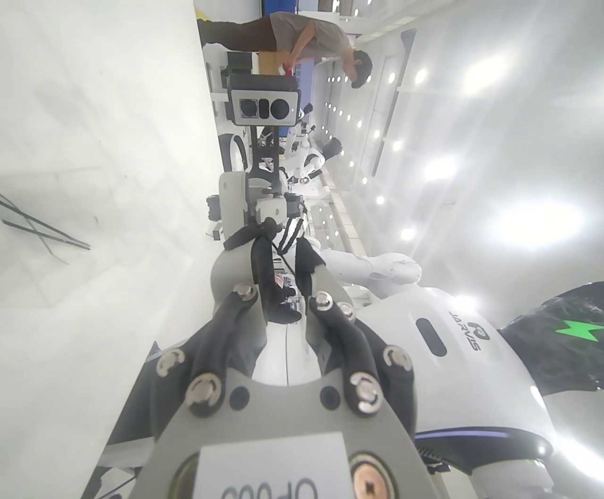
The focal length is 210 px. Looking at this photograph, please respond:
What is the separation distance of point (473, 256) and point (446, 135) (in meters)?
2.390

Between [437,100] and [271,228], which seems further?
[437,100]

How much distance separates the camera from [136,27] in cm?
30.0

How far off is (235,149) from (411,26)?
5549 millimetres

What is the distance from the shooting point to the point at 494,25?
11.154ft

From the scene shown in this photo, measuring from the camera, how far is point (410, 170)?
483.6 centimetres

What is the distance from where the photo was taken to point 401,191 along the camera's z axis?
5.065 m

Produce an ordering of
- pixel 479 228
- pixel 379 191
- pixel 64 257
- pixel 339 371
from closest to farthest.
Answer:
1. pixel 339 371
2. pixel 64 257
3. pixel 479 228
4. pixel 379 191

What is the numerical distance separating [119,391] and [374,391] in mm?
351

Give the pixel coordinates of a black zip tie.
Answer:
[60,239]

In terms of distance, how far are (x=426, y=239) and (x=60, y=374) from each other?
5.435m

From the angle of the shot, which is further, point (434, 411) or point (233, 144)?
point (233, 144)

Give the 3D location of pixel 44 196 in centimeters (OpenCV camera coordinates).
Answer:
(-21.8, -4.6, 18.7)

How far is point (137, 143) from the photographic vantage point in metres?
0.305

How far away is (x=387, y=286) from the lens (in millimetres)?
545

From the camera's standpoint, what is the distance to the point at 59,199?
0.200m

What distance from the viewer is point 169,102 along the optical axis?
1.274 feet

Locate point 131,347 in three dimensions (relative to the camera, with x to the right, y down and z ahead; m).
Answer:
(-0.219, 0.137, 0.290)
